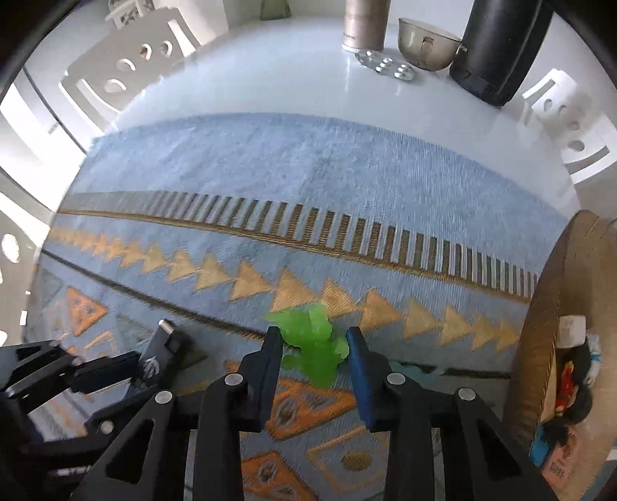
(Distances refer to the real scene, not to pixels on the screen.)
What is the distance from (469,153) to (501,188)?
0.048 meters

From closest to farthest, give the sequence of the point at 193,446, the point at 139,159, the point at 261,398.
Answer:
1. the point at 261,398
2. the point at 193,446
3. the point at 139,159

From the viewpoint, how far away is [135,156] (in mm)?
182

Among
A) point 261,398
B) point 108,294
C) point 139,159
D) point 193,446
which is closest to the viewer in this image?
point 261,398

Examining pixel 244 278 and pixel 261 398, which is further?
pixel 244 278

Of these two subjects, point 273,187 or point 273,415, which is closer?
point 273,415

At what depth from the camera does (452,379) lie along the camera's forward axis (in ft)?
0.390

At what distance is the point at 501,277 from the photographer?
5.40 inches

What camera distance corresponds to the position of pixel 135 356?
112 millimetres

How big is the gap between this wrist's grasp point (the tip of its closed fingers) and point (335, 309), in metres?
0.021

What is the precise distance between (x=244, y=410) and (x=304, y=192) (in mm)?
137

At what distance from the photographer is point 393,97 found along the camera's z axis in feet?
0.662

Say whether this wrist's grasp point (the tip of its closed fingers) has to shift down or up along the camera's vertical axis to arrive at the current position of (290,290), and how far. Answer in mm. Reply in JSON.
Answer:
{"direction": "up", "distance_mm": 27}

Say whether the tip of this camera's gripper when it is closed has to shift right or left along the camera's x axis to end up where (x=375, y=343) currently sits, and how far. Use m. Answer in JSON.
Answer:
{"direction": "right", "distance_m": 0.036}

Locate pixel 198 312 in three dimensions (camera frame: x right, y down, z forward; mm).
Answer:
(-70, 24, 135)

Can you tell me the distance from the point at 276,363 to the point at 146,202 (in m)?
0.175

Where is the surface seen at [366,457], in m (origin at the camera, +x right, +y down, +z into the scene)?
(0.033, 0.109, 0.107)

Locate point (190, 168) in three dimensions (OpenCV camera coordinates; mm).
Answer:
(-102, -89, 169)

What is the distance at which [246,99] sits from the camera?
201mm

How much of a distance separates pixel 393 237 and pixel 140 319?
0.597 ft

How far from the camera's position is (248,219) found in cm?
15.2

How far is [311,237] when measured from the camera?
147 millimetres

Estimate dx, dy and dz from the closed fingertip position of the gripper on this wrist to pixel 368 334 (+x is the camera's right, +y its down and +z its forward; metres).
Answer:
(0.031, -0.002, 0.001)

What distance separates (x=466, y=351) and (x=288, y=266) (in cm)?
12.7

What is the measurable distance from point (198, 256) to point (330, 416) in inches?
5.07

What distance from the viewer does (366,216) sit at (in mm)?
151
